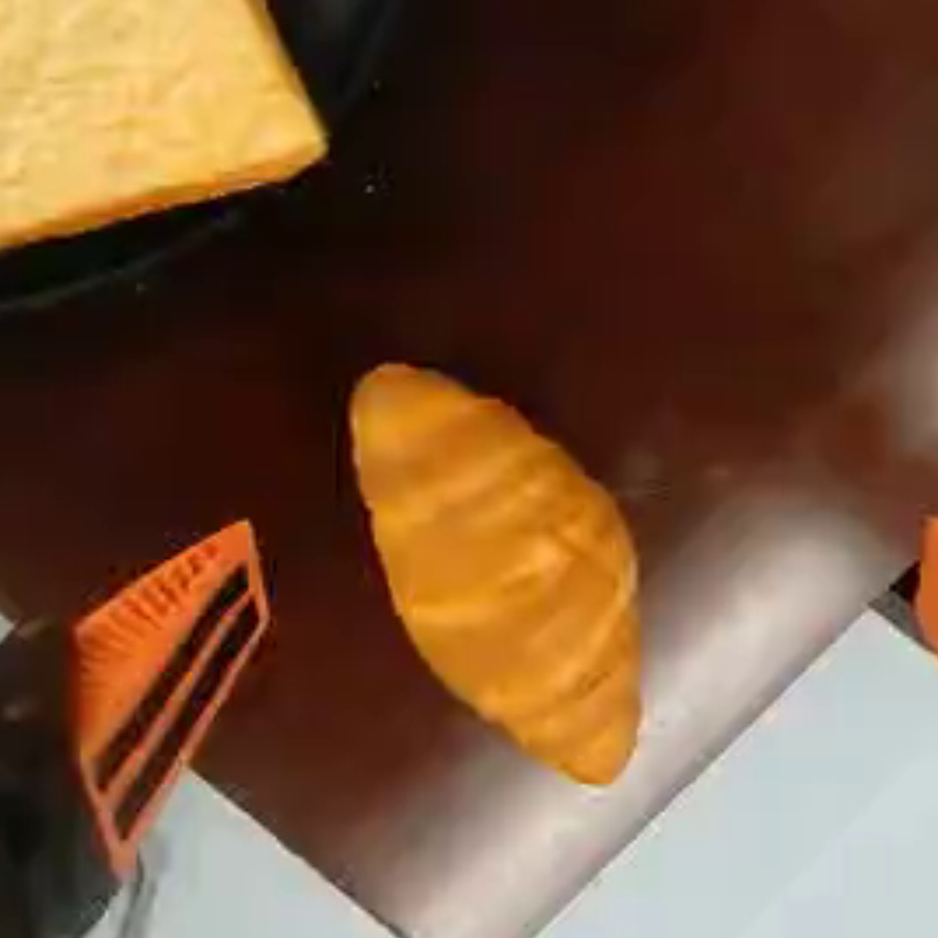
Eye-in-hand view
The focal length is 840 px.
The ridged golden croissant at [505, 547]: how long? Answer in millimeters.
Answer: 119 millimeters
